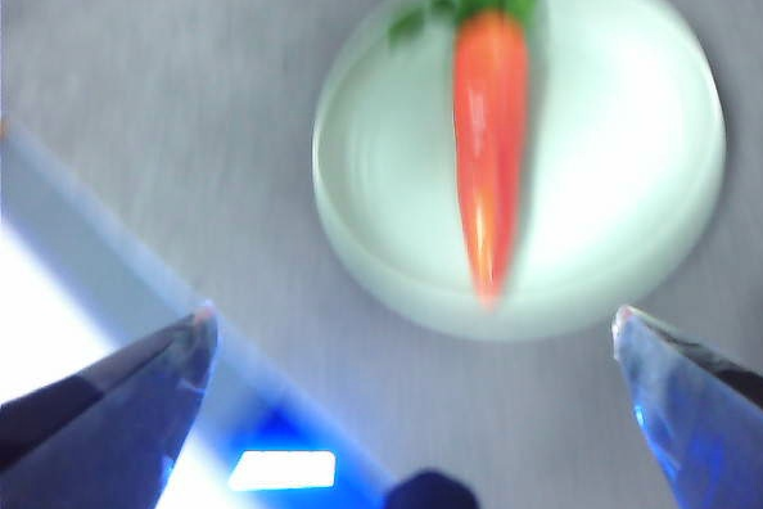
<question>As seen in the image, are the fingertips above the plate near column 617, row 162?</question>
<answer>No.</answer>
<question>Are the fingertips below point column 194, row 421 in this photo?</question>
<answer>No.</answer>
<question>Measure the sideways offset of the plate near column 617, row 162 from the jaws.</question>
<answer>Right 9.8 centimetres.</answer>
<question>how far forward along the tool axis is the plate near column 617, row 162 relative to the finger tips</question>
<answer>16.2 centimetres.</answer>
